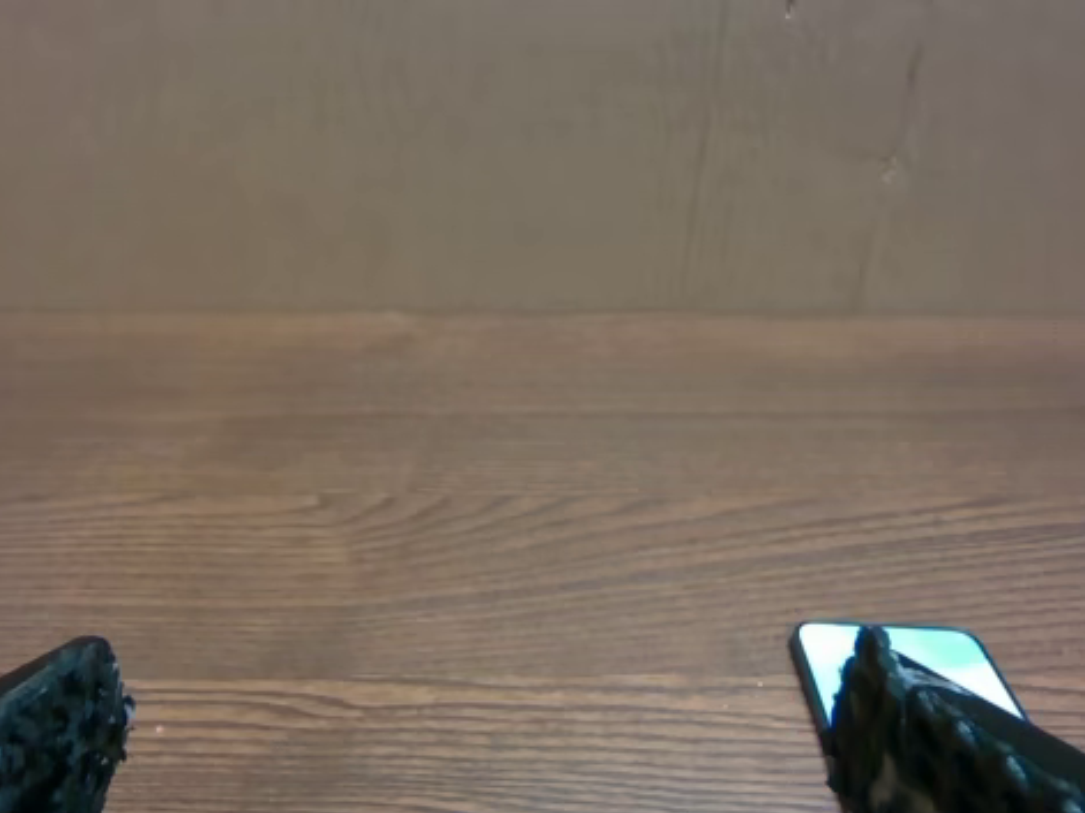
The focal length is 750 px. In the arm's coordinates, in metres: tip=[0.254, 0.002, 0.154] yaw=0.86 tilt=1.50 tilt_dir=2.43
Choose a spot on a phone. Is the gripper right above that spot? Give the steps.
Phone: pixel (943, 648)
Spot straight below the gripper: below the image
Error right in the image ~ 0.185 m
Error up in the image ~ 0.148 m
Image right, in the arm's axes = (cos(yaw), sin(yaw)) = (cos(0.86), sin(0.86)) = (0.652, 0.758)
Image up, in the arm's axes = (-sin(yaw), cos(yaw)) = (-0.758, 0.652)
Move = error right * image right + error up * image up = 0.185 * (0.652, 0.758) + 0.148 * (-0.758, 0.652) = (0.008, 0.237) m
Goal = tip + move = (0.254, 0.002) + (0.008, 0.237) = (0.262, 0.239) m
Distance to move = sqrt(0.008**2 + 0.237**2) = 0.237 m
Lined up (within 0.02 m)? 0.237 >= 0.02, so no
